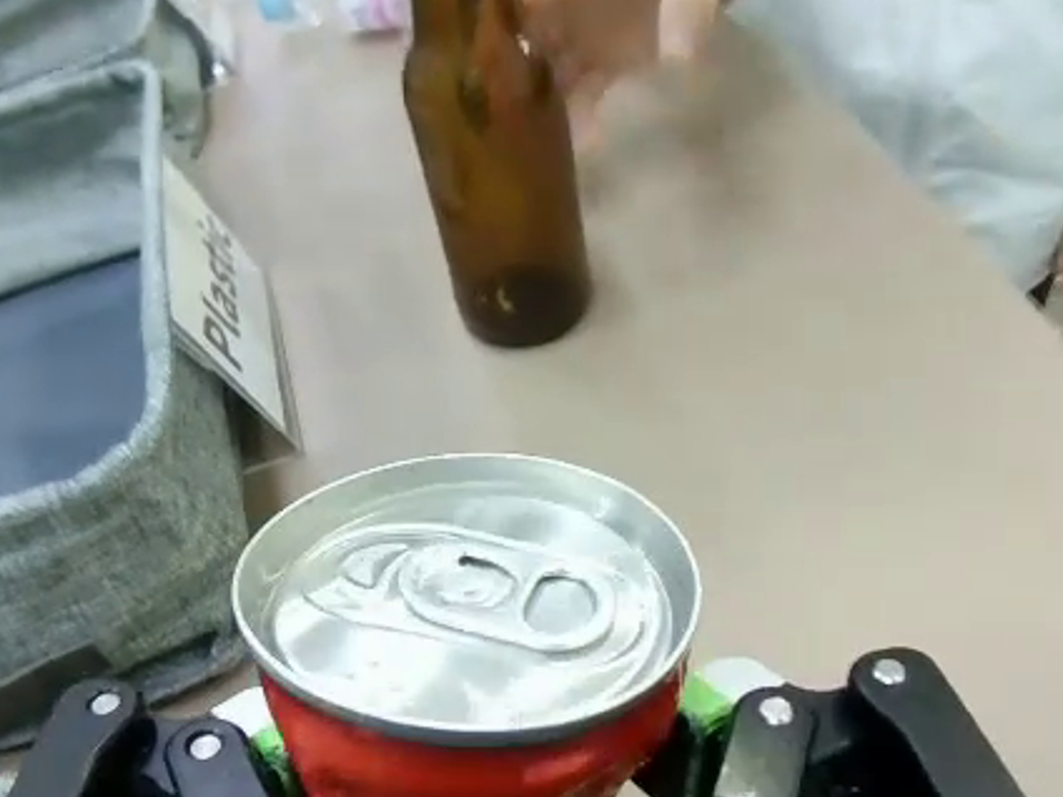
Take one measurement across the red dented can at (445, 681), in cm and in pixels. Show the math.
Real size ≈ 4.8 cm
Opposite edges: (264, 681), (680, 681)
Size in the image = 680 - 264 = 416 px
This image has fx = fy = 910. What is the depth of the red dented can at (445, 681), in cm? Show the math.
Distance = focal length · real size / size in the image = 910 · 4.8 / 416 = 10.5 cm
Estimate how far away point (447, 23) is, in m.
0.271
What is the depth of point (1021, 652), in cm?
23.0
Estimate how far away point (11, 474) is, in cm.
34.2
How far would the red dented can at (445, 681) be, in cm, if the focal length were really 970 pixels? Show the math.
Distance = focal length · real size / size in the image = 970 · 4.8 / 416 = 11.2 cm
